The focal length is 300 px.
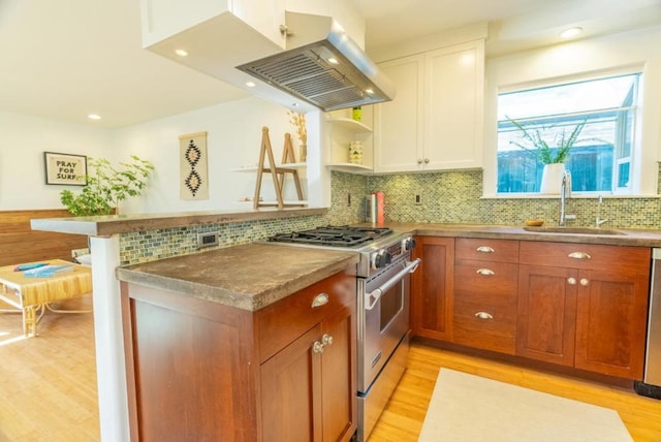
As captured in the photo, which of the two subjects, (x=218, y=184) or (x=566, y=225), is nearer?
(x=566, y=225)

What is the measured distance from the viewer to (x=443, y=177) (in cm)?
269

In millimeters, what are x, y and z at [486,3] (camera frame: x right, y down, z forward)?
(1042, -1448, 1973)

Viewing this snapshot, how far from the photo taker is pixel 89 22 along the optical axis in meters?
2.05

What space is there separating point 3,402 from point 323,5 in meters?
2.89

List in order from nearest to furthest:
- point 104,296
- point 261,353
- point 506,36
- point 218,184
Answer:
1. point 261,353
2. point 104,296
3. point 506,36
4. point 218,184

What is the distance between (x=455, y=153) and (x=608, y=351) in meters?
1.58

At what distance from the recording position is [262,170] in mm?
2455

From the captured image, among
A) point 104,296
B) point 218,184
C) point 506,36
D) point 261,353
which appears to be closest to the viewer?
point 261,353

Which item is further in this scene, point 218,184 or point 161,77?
point 218,184

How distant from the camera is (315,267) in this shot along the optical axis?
1.02 m

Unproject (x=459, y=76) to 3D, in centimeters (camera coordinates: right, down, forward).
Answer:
(100, -112, 229)

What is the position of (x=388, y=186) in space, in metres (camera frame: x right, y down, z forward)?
(0.57, -0.34, 2.91)

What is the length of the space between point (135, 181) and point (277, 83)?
13.9 ft

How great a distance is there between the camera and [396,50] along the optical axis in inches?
98.2

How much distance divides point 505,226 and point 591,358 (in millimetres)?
1008

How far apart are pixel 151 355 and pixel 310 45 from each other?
1327 mm

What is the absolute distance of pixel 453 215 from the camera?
8.73ft

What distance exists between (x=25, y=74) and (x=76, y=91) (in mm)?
475

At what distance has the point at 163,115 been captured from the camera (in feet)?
14.1

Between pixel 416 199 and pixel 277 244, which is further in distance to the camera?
pixel 416 199

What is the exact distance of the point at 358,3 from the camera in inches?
75.2

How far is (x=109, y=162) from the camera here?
498cm
